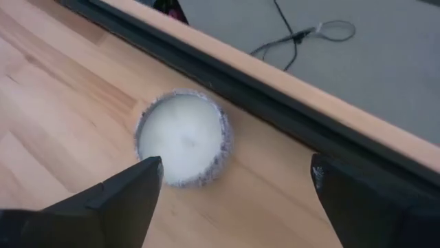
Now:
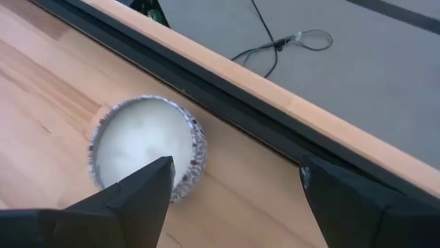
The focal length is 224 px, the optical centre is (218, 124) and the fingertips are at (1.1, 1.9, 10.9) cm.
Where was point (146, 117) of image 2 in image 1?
[180, 110]
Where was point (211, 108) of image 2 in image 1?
[237, 101]
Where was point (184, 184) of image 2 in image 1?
[215, 168]
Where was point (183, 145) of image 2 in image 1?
[213, 133]
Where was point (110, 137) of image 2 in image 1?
[149, 127]
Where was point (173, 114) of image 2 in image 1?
[204, 106]
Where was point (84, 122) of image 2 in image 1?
[123, 115]
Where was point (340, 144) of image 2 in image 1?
[362, 134]
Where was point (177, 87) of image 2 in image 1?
[205, 83]
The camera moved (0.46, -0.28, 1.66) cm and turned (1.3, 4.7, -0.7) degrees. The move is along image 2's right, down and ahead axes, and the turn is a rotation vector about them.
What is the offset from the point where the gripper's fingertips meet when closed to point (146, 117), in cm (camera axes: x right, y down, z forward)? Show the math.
In image 1: (180, 110)
Lens distortion: small
Without the rotation = (180, 110) rotated by (-1.3, -4.7, 0.7) degrees = (161, 114)
Disparity in x = 161 - 146 = 15 px
Pixels from centre = 161 - 218 = -57 px
Depth = (focal length · move right - pixels from centre · move ahead) / disparity = (224 · 0.46 - (-57) · 1.66) / 15 = (103.04 - (-94.62)) / 15 = 197.66 / 15 = 13.2 cm
Right of the camera = (x - centre x) · depth / focal length = (146 - 218) · 13.2 / 224 = -4.2 cm
Down from the camera = (y - centre y) · depth / focal length = (117 - 124) · 13.2 / 224 = -0.4 cm
From the fingertips = (right, down, depth) - fingertips = (-4.2, -0.4, 13.2) - (1.1, 1.9, 10.9) = (-5.3, -2.3, 2.3) cm
Between the fingers? no
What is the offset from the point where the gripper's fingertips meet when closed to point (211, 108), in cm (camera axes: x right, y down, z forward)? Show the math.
In image 1: (237, 101)
Lens distortion: small
Without the rotation = (237, 101) rotated by (-1.3, -4.7, 0.7) degrees = (219, 106)
Disparity in x = 219 - 211 = 8 px, too small to triangulate
Estimated depth ≈ 14.1 cm
Right of the camera = (x - centre x) · depth / focal length = (211 - 218) · 14.1 / 224 = -0.4 cm
Down from the camera = (y - centre y) · depth / focal length = (108 - 124) · 14.1 / 224 = -1.0 cm
From the fingertips = (right, down, depth) - fingertips = (-0.4, -1.0, 14.1) - (1.1, 1.9, 10.9) = (-1.5, -2.9, 3.2) cm
Between the fingers? no
